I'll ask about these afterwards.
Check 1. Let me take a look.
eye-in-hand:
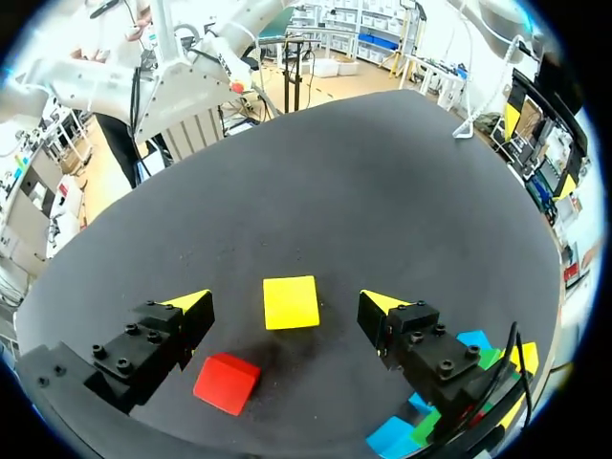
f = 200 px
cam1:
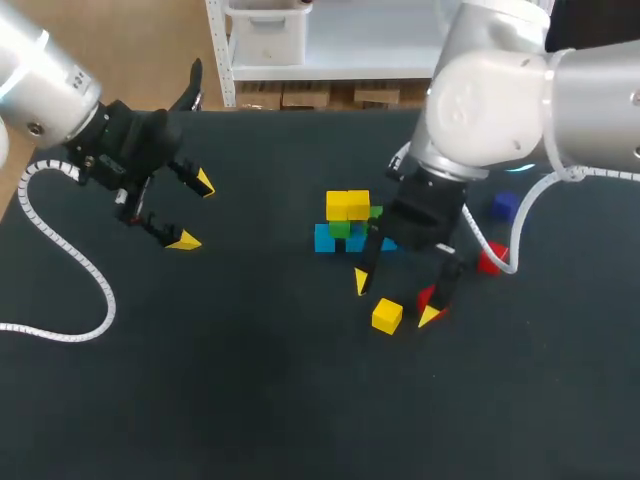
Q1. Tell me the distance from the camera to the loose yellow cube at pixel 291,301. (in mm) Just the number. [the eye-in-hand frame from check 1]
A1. 104

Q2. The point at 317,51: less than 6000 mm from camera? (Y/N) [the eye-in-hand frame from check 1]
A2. Y

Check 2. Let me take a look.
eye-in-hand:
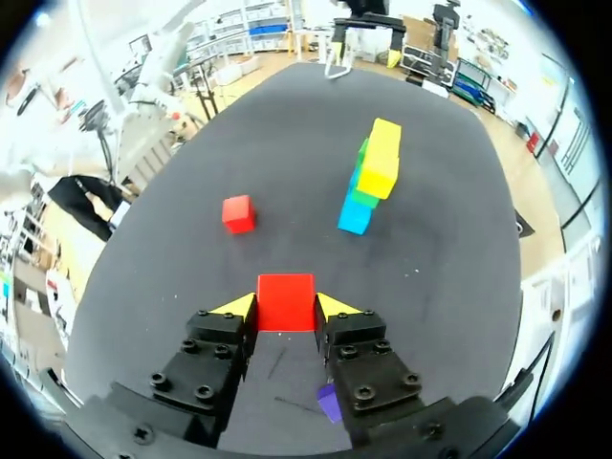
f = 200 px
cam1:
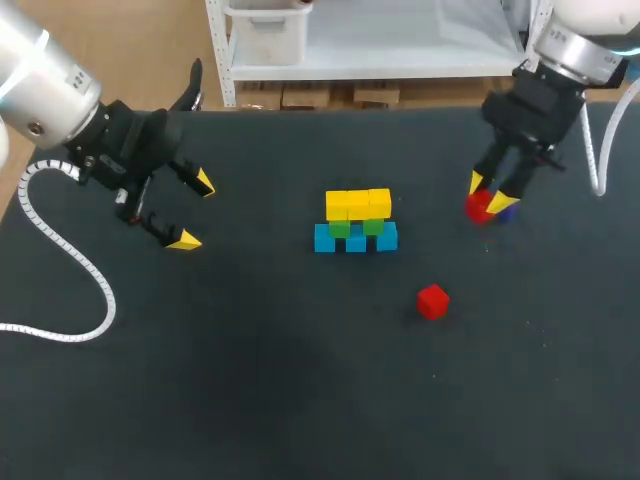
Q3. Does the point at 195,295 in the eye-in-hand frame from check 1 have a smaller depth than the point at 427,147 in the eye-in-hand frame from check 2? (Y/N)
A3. Y

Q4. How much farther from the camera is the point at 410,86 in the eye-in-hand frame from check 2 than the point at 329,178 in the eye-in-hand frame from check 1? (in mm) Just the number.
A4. 250

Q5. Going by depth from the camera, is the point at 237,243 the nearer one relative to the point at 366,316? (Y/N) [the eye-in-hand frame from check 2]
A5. N

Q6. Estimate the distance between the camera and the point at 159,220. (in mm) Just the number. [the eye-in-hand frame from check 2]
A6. 259

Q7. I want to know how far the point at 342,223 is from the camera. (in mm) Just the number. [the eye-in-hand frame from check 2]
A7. 221

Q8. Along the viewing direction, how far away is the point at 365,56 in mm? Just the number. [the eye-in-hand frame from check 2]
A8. 2765

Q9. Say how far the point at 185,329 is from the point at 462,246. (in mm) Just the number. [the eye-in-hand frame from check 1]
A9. 239

